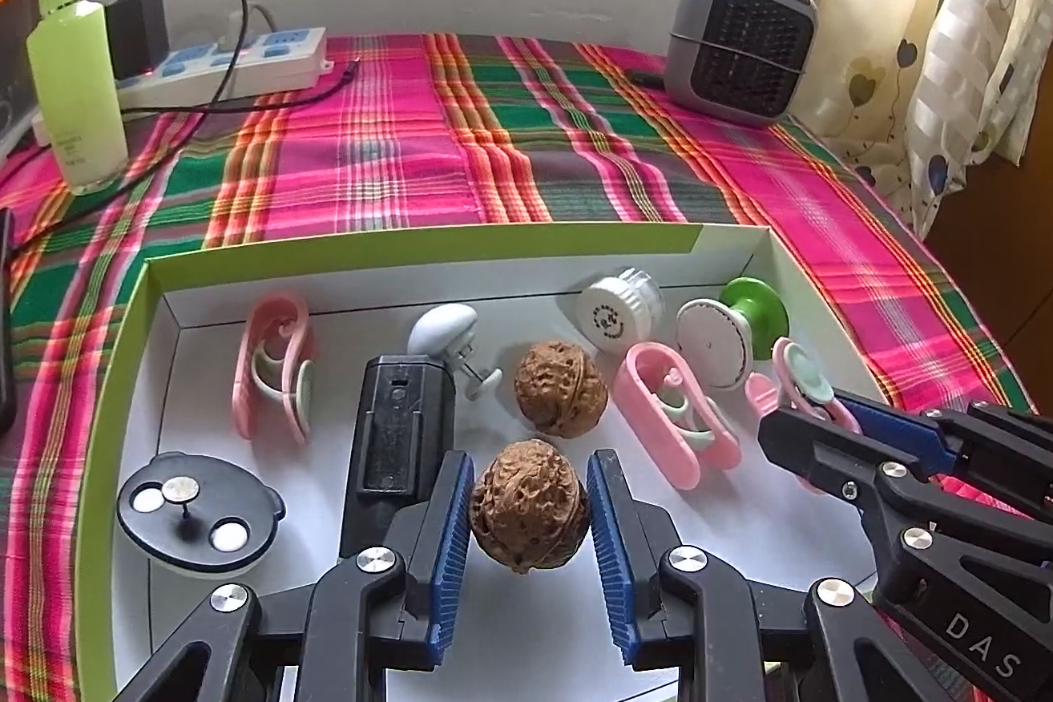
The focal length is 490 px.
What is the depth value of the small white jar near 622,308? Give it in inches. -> The camera is 6.3 inches from the small white jar near 622,308.
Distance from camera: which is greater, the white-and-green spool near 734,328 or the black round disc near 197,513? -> That's the white-and-green spool.
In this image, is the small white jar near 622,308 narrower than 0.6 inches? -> nope
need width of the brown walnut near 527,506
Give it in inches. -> Around 1.1 inches across.
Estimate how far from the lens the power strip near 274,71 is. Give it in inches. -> Its depth is about 10.5 inches.
